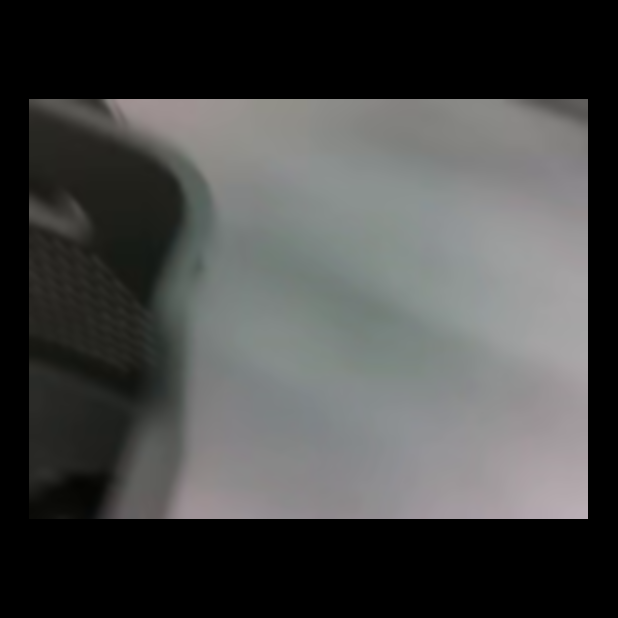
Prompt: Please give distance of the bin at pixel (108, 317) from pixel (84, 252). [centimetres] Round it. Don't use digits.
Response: five centimetres

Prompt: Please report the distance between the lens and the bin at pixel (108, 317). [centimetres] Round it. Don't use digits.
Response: twenty-eight centimetres

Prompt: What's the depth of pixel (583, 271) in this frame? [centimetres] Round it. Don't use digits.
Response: forty-eight centimetres

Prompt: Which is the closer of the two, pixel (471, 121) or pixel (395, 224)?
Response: pixel (395, 224)

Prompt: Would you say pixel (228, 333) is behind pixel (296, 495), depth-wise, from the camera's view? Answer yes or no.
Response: yes

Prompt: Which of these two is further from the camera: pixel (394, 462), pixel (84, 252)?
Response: pixel (394, 462)

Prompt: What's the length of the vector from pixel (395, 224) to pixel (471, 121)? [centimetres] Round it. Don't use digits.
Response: twenty centimetres

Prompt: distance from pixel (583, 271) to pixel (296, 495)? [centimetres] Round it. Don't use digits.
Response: thirty-four centimetres

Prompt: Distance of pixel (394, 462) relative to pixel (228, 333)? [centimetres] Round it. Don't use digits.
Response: fourteen centimetres

